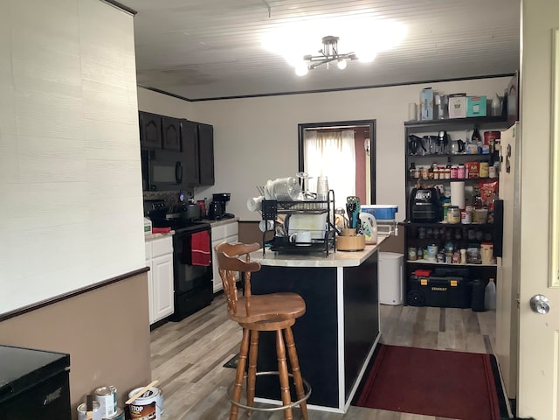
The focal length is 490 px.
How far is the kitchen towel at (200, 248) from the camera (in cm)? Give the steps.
Endpoints: (201, 231), (201, 266)
Physical size ≈ 36.8 cm
Apparent size = 266 - 231 = 35 px
Depth = focal length * physical size / apparent size = 490 * 36.8 / 35 = 515.2 cm
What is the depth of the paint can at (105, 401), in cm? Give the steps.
Endpoints: (105, 385), (105, 417)
Physical size ≈ 16.8 cm
Apparent size = 417 - 385 = 32 px
Depth = focal length * physical size / apparent size = 490 * 16.8 / 32 = 257.2 cm
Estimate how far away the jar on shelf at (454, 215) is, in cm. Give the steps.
Endpoints: (453, 206), (453, 223)
Physical size ≈ 18.9 cm
Apparent size = 223 - 206 = 17 px
Depth = focal length * physical size / apparent size = 490 * 18.9 / 17 = 544.8 cm
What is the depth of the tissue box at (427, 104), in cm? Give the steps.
Endpoints: (427, 87), (426, 120)
Physical size ≈ 35.9 cm
Apparent size = sqrt((427 - 426)^2 + (120 - 87)^2) = 33 px
Depth = focal length * physical size / apparent size = 490 * 35.9 / 33 = 533.1 cm
